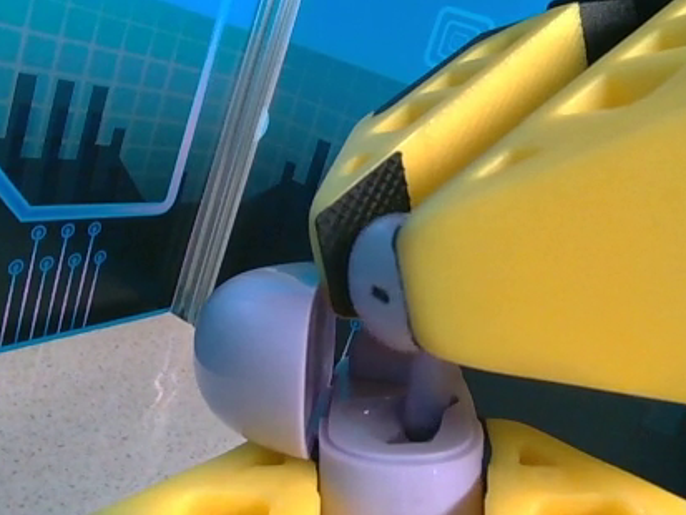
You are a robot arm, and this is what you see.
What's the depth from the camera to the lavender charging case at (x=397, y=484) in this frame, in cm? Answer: Roughly 7.0 centimeters.
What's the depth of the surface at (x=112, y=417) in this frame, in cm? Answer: Roughly 67.4 centimeters.
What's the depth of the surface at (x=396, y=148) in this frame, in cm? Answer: Roughly 8.5 centimeters.
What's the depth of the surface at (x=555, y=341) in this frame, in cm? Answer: Roughly 6.0 centimeters.
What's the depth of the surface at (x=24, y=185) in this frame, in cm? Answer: Roughly 68.9 centimeters.
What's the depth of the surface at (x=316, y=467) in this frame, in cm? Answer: Roughly 7.6 centimeters.
